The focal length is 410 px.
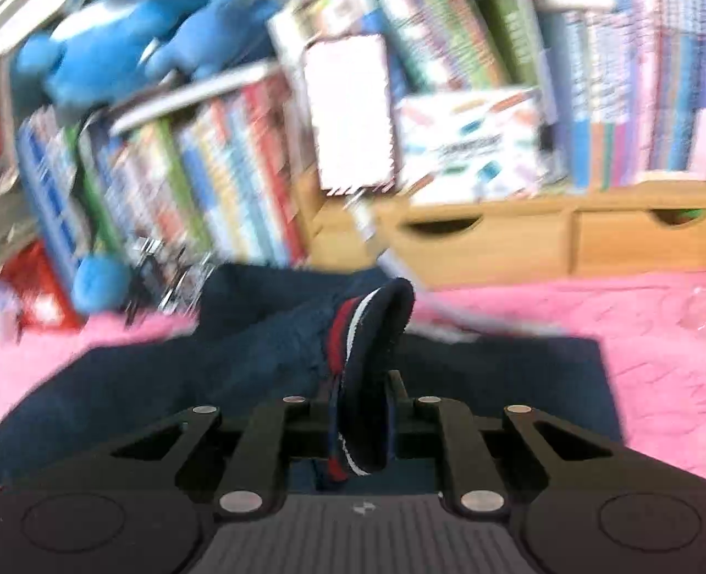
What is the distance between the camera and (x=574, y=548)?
0.135 feet

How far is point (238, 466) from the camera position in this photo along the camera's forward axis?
0.213 feet

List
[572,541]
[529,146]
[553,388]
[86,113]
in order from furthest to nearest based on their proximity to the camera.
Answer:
[86,113]
[529,146]
[553,388]
[572,541]

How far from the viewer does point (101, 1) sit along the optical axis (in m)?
0.320

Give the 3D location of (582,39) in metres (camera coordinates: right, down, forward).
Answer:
(0.194, -0.211, 0.265)

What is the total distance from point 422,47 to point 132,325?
44.4cm

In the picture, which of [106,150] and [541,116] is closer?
[541,116]

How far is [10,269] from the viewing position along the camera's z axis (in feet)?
1.503

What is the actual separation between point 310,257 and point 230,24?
0.250m

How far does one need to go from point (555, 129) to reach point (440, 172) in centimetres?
11.9

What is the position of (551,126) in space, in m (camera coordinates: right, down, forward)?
(0.179, -0.145, 0.324)

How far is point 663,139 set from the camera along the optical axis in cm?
30.0

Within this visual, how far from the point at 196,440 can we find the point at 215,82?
0.366m

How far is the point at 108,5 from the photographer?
12.60 inches

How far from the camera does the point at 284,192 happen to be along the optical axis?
375mm

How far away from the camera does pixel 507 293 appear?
14.08 inches

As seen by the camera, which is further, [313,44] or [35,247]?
[35,247]

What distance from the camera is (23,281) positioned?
1.521 feet

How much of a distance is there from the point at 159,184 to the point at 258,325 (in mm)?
213

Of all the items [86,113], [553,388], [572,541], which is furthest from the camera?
[86,113]

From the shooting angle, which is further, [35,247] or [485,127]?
[35,247]

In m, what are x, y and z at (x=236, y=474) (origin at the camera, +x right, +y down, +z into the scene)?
(-0.020, 0.032, 0.063)

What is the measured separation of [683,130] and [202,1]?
0.499m
